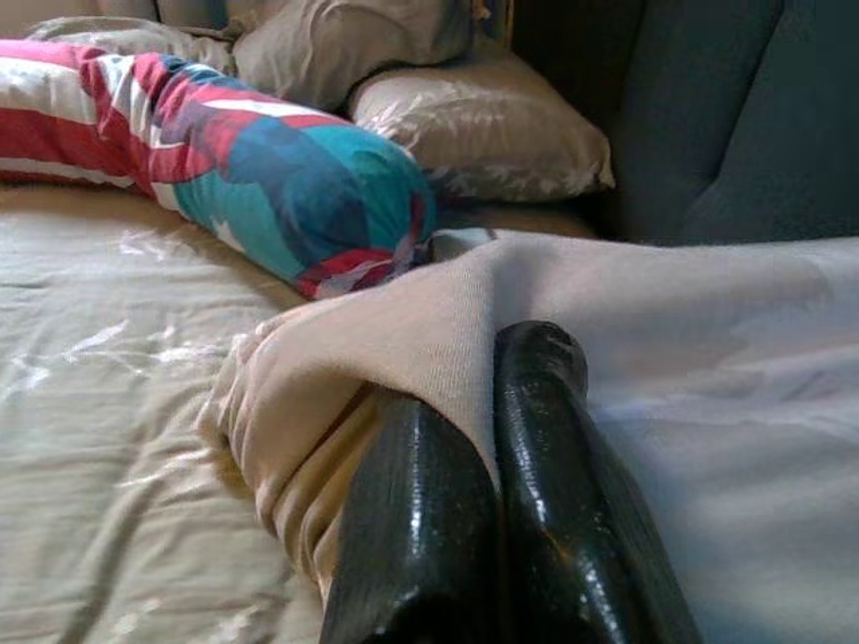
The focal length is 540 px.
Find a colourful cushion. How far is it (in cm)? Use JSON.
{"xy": [309, 193], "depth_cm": 58.2}
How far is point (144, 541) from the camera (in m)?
0.444
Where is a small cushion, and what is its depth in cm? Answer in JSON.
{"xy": [487, 128], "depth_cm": 79.0}
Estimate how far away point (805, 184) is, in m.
0.520
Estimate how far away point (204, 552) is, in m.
0.441
